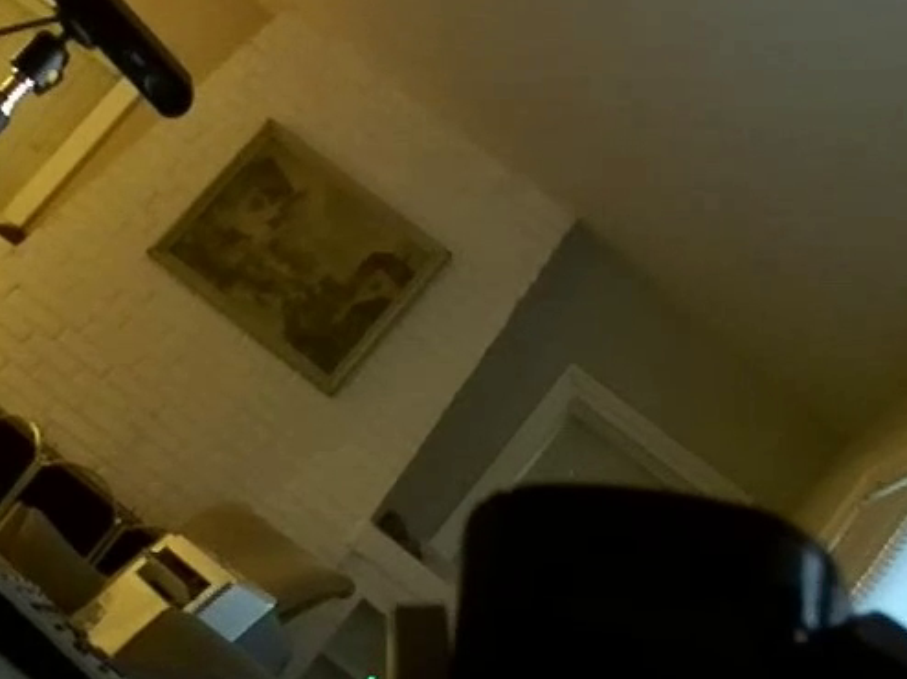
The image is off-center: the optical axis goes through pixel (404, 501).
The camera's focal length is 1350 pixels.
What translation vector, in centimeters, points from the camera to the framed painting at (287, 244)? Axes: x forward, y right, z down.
[400.2, -35.4, -77.5]
